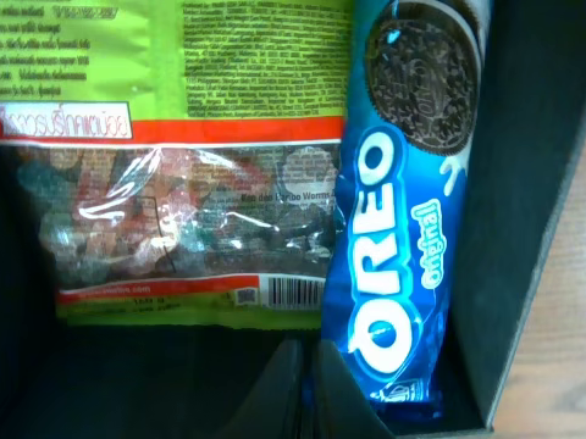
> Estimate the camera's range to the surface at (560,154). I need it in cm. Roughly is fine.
That's 10 centimetres.
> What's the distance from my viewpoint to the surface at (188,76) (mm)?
136 millimetres, roughly.
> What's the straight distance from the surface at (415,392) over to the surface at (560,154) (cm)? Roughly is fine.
About 10 centimetres apart.
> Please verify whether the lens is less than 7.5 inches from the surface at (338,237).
yes
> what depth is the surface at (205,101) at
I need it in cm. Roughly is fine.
The depth is 14 centimetres.
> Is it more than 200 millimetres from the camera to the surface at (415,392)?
no
